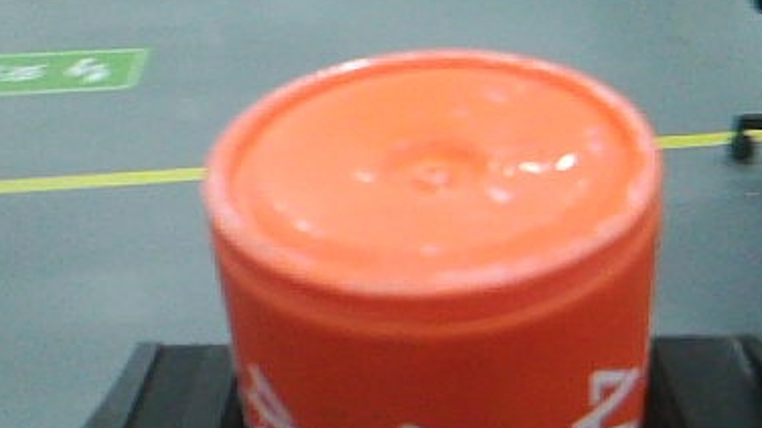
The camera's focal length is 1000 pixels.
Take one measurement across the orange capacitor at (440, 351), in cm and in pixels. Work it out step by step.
True span ≈ 3.8 cm
Endpoints: (234, 351), (649, 351)
Span in the image = 649 − 234 = 415 px
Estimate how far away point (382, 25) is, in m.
2.940
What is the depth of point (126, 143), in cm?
229.2
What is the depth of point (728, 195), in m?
2.082
